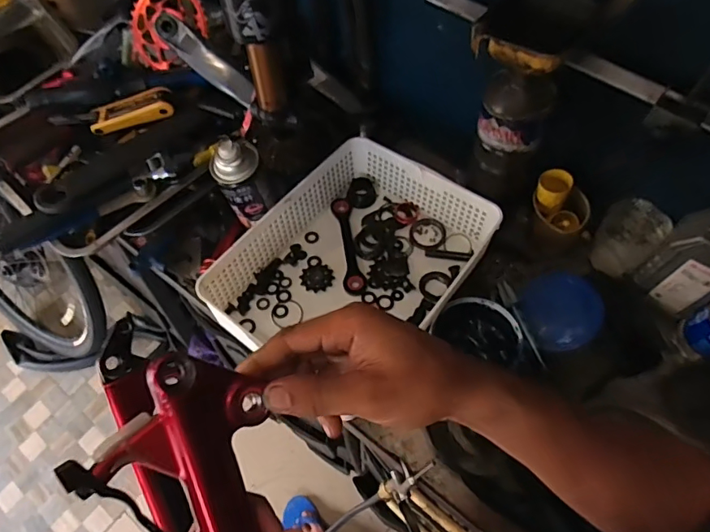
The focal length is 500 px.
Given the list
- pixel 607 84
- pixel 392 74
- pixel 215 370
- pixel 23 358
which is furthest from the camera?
pixel 23 358

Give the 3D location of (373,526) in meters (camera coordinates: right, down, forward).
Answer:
(0.047, 0.702, 1.291)

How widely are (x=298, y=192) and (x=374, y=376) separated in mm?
435

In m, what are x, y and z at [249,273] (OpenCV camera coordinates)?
(-0.143, 0.011, 0.663)

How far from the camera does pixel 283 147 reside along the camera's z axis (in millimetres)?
685

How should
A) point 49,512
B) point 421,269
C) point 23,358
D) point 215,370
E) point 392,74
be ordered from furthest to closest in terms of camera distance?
point 23,358
point 49,512
point 392,74
point 421,269
point 215,370

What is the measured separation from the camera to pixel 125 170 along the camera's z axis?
685 mm

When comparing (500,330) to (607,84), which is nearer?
(607,84)

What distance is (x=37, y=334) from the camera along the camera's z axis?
1.60 meters

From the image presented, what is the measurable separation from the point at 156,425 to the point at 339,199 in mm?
531

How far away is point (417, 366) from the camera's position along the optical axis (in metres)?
0.29

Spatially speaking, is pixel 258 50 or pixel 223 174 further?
pixel 223 174

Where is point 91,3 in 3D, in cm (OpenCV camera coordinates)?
(-59.4, -58.5, 113.0)

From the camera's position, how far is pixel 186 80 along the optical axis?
76.3 cm

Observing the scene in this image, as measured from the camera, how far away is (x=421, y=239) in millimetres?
719

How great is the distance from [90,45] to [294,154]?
455 mm

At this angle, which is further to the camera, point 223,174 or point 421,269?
point 421,269

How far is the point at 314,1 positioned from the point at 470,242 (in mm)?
405

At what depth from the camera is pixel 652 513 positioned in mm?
327

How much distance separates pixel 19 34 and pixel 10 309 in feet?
3.19

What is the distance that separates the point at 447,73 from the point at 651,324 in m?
0.41

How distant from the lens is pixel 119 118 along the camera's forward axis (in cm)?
74.1

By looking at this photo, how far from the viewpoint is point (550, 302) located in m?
0.64
